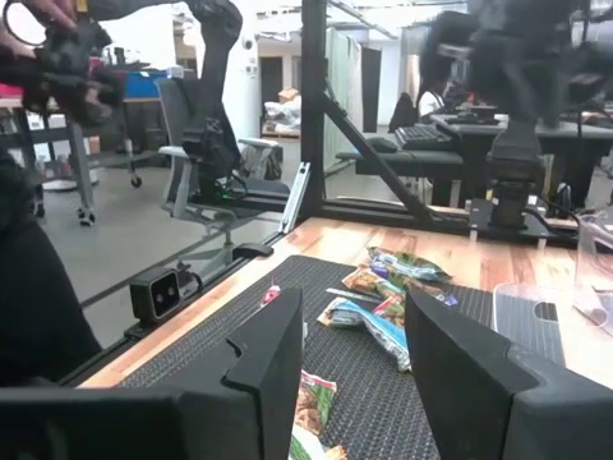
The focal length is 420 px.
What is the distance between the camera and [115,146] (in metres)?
4.146

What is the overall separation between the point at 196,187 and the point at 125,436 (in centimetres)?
97.4

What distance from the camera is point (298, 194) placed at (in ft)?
2.560

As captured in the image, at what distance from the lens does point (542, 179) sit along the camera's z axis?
26.02 inches

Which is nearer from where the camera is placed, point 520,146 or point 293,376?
point 293,376

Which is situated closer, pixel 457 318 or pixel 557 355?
pixel 457 318

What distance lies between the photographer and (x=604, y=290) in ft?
1.688

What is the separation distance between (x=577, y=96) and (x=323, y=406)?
370 millimetres

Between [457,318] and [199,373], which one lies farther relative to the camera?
[457,318]

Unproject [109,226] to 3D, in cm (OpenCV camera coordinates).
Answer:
(-157.4, -2.5, 334.0)

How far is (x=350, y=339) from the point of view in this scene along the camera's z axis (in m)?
0.421

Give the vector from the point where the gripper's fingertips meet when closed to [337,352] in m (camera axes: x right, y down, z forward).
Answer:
(0.017, 0.099, 0.292)

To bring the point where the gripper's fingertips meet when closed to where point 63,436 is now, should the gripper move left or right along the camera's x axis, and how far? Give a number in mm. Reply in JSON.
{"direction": "left", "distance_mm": 35}

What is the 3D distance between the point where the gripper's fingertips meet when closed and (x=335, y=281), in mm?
446

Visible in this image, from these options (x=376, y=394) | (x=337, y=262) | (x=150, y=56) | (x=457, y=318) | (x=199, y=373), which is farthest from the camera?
(x=150, y=56)

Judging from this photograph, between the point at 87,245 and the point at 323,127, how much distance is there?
269.6cm

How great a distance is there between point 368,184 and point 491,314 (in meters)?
0.447

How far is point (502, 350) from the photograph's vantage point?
7.0 centimetres

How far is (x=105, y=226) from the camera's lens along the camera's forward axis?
333.8cm

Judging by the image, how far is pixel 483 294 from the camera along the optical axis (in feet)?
1.704

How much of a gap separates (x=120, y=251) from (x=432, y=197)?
2.326m

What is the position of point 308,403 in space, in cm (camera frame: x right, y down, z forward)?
(0.2, 13.1, 31.2)

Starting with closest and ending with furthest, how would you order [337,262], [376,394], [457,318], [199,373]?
[199,373]
[457,318]
[376,394]
[337,262]

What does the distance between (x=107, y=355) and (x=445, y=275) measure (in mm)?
410

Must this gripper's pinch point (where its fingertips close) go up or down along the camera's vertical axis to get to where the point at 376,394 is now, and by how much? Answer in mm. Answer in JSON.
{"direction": "down", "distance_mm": 118}

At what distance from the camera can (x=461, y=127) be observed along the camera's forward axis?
47.29 inches

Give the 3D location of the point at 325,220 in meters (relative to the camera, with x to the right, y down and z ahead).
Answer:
(0.037, -0.019, 0.811)
